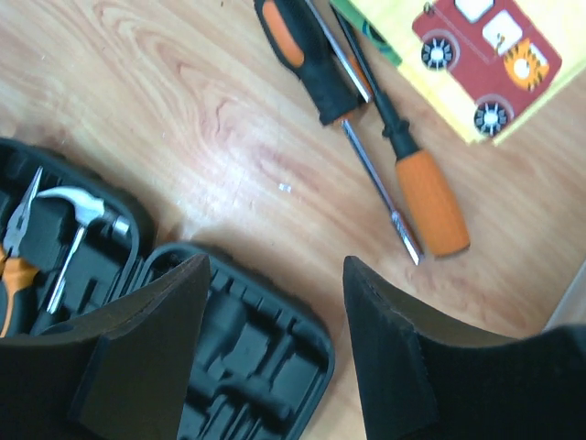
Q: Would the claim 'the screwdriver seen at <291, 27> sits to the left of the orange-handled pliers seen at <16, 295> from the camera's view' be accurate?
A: No
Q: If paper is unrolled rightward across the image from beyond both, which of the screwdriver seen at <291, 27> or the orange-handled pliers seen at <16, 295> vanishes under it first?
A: The orange-handled pliers
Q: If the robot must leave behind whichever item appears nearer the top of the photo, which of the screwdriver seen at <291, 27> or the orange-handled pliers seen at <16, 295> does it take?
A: The orange-handled pliers
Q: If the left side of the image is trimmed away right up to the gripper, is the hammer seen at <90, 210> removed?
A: Yes
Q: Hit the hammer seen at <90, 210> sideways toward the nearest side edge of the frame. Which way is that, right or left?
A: Left
